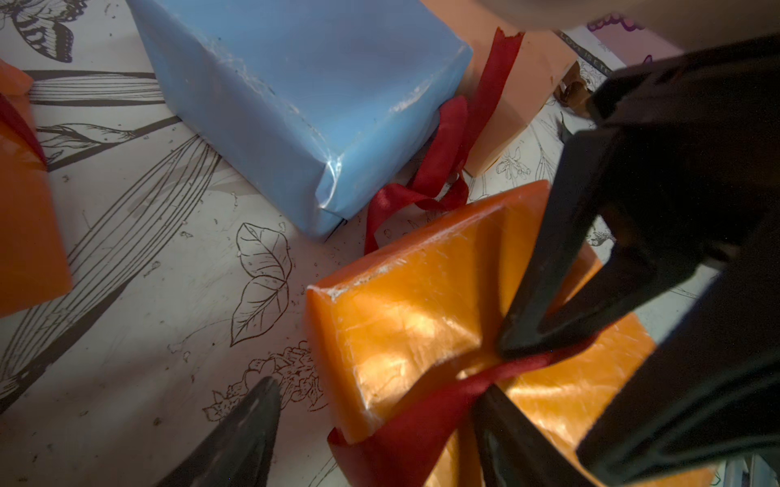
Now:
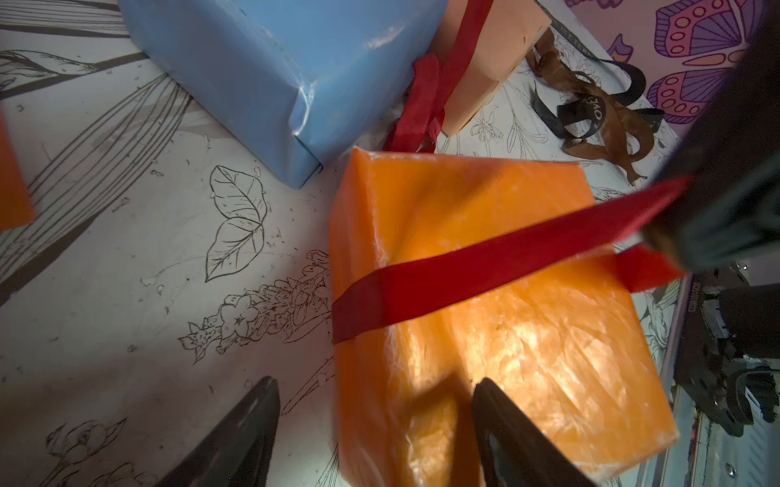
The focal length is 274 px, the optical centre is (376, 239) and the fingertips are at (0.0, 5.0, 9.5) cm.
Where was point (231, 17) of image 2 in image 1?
[261, 97]
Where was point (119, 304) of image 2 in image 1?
[146, 374]
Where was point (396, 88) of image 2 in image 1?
[422, 137]
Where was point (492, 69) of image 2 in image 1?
[519, 113]
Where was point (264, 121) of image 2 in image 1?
[289, 186]
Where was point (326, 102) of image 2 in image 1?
[352, 171]
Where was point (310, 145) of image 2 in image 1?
[336, 211]
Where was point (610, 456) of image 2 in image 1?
out of view
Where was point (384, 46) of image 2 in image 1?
[409, 106]
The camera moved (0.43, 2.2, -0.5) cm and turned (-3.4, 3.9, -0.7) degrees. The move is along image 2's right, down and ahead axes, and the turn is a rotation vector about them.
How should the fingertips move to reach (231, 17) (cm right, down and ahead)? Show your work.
Match in image 1: (261, 97)
Lens distortion: small
Without the rotation = (261, 97) rotated by (3.4, -3.9, 0.7) degrees = (236, 69)
Disparity in y = 69 - 17 = 52 px
Pixels from centre = 69 - 239 = -170 px
Depth = (focal length × move down - pixels from centre × move ahead) / disparity = (274 × 2.2 - (-170) × (-0.5)) / 52 = (602.8 - 85) / 52 = 517.8 / 52 = 10.0 cm
Right of the camera ≈ -5.3 cm
Down from the camera ≈ -7.6 cm
From the fingertips = (right, down, depth) - fingertips = (-5.3, -7.6, 10.0) - (0.0, 5.0, 9.5) = (-5.3, -12.6, 0.5) cm
Between the fingers? no
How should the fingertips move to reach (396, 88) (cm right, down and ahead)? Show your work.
Match in image 1: (422, 137)
Lens distortion: small, but non-square pixels can throw off triangulation
Estimated depth ≈ 18.0 cm
Right of the camera ≈ 1.3 cm
Down from the camera ≈ -9.3 cm
From the fingertips = (right, down, depth) - fingertips = (1.3, -9.3, 18.0) - (0.0, 5.0, 9.5) = (1.3, -14.3, 8.5) cm
Between the fingers? no
